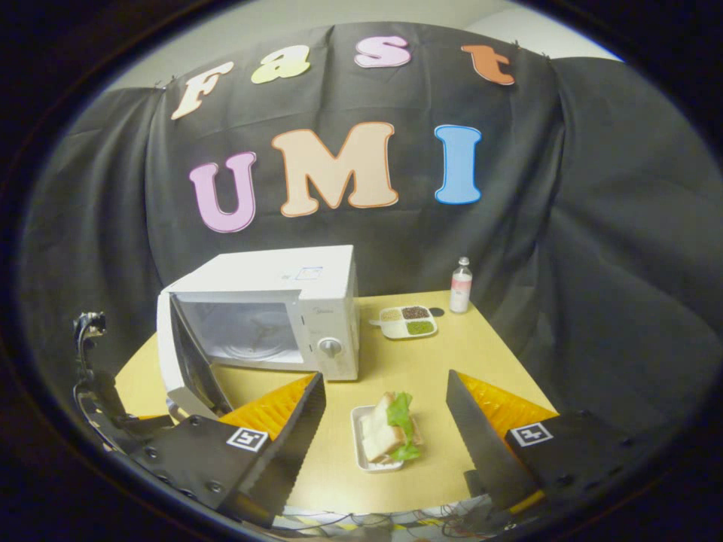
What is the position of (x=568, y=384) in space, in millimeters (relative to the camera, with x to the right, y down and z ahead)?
(800, 501, 560)

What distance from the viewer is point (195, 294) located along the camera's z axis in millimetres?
428

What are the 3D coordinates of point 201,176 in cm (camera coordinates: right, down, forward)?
(-59.1, -39.2, 66.3)

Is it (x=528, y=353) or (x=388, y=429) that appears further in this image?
(x=528, y=353)

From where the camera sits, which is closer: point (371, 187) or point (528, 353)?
point (371, 187)

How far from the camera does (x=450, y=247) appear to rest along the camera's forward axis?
78.4 centimetres

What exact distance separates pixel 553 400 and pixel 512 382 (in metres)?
0.619

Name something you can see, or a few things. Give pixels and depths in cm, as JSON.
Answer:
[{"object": "table", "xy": [458, 361], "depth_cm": 51.4}, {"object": "sandwich", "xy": [390, 436], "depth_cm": 25.2}, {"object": "microwave oven", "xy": [262, 312], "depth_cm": 69.9}]

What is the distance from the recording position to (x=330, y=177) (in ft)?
2.204

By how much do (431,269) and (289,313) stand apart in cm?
55.0

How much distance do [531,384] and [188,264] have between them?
123.0 cm

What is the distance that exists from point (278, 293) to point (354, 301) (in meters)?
0.184

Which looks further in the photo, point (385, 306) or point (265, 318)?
point (385, 306)

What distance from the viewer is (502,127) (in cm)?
56.9

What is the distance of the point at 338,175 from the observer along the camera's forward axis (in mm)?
669

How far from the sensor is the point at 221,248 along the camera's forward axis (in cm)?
78.7

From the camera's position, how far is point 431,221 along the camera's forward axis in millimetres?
745

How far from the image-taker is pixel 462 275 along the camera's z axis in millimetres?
667
